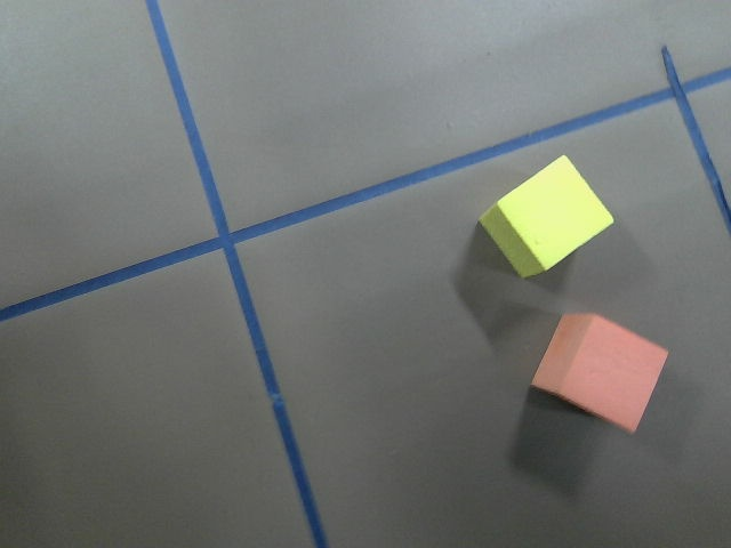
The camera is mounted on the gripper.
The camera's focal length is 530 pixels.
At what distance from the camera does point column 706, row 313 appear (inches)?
16.9 in
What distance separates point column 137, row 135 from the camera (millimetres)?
439 mm
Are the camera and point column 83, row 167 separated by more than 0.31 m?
Yes
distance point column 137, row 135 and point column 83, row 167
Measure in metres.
0.051 m
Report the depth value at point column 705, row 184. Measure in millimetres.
440 mm
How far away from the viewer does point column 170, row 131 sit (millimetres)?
439 mm
